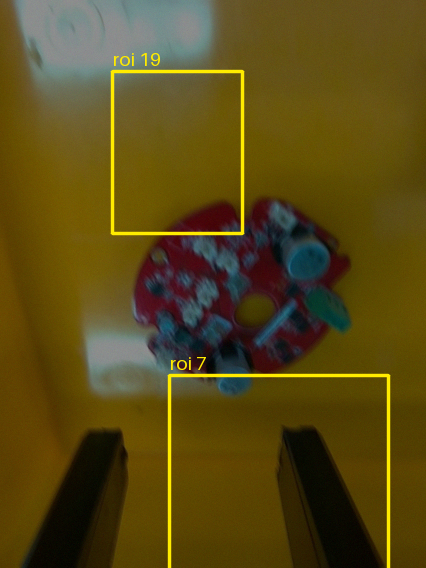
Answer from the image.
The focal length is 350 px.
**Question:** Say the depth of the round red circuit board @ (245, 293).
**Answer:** It's roughly 15.1 cm from the lens.

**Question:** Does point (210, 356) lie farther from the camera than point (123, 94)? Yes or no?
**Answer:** yes

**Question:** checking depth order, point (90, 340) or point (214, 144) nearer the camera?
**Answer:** Point (214, 144), I think.

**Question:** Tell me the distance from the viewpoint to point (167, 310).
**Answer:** It's 15.6 cm away.

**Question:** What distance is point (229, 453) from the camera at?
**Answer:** Around 20.5 cm.

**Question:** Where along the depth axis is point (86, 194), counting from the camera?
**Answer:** It's roughly 14.7 cm from the lens.

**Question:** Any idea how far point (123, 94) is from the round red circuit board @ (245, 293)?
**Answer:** Close to 9.2 cm.

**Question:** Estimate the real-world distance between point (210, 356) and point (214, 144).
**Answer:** Around 9.5 cm, point to point.

